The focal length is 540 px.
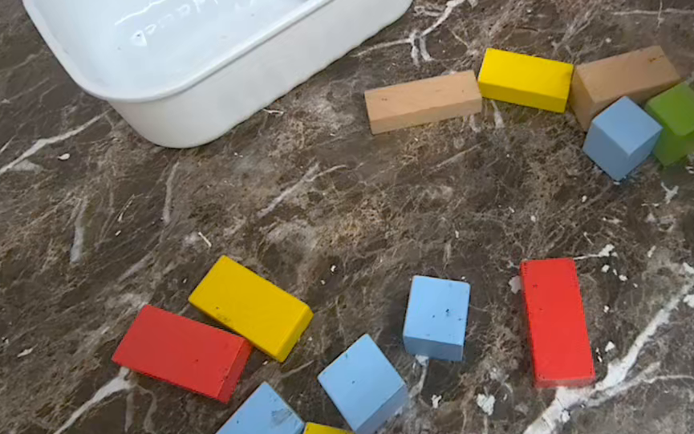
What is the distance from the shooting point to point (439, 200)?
1.065 feet

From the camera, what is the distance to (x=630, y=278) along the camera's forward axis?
28.2cm

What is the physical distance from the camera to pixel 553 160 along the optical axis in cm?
32.4

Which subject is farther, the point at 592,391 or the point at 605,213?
the point at 605,213

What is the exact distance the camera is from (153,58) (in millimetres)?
414

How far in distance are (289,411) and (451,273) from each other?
4.22 inches

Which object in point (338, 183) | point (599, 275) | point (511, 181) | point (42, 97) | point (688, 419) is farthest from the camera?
point (42, 97)

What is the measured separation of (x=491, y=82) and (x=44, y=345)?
294mm

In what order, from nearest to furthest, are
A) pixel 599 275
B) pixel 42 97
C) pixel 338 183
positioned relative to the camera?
1. pixel 599 275
2. pixel 338 183
3. pixel 42 97

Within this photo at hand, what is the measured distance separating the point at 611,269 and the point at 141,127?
286 millimetres

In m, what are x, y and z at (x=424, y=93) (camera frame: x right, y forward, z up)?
(0.052, 0.347, 0.076)

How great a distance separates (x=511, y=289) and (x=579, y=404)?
65 millimetres

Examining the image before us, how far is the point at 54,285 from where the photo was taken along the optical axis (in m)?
0.343

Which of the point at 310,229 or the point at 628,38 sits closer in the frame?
the point at 310,229

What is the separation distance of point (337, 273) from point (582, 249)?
0.464 ft

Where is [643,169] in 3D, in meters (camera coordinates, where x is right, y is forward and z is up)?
(0.186, 0.310, 0.027)

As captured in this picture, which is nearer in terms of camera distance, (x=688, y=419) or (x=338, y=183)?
(x=688, y=419)

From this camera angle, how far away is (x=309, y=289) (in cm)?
31.4

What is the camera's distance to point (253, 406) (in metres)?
0.274

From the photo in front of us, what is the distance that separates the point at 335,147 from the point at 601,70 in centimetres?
17.5

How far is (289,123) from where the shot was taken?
37.2cm

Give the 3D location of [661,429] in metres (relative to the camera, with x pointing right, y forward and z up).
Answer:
(0.154, 0.246, -0.098)

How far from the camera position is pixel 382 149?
34.9 cm
